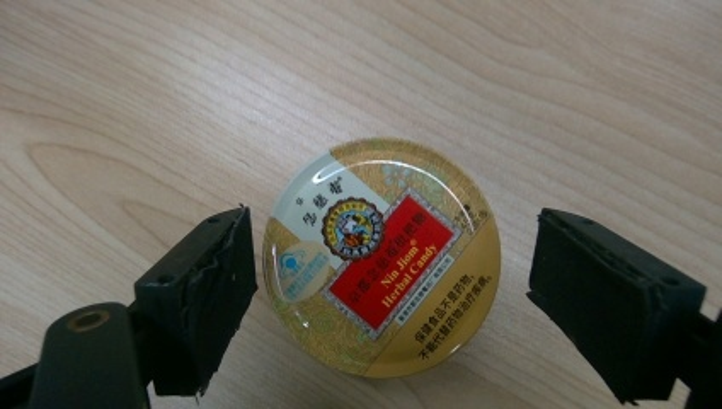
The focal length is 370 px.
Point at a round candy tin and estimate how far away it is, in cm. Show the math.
Location: (382, 259)
Edges: (287, 328), (475, 187)
Size in the image = sqrt((475 - 287)^2 + (328 - 187)^2) = 235 px
Real size ≈ 6.7 cm
Distance from the camera = focal length * real size / size in the image = 370 * 6.7 / 235 = 10.5 cm
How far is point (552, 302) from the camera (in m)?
0.085
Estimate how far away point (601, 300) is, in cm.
7.0
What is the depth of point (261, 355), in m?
0.127
